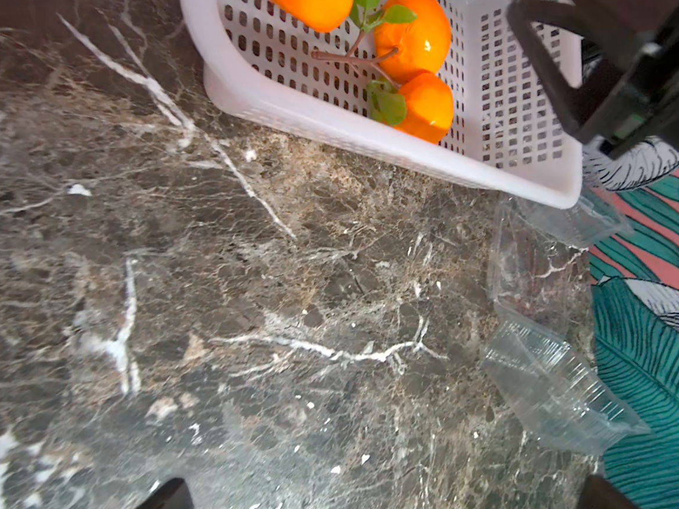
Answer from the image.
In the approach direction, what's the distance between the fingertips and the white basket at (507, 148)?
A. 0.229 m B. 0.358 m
B.
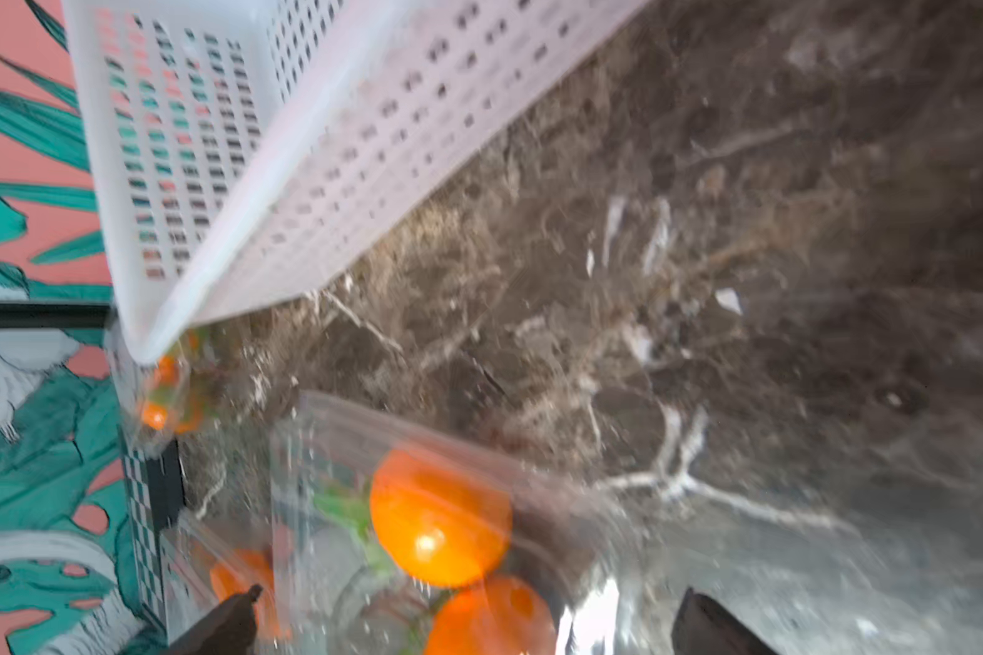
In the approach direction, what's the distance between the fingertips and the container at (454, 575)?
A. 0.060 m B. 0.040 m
A.
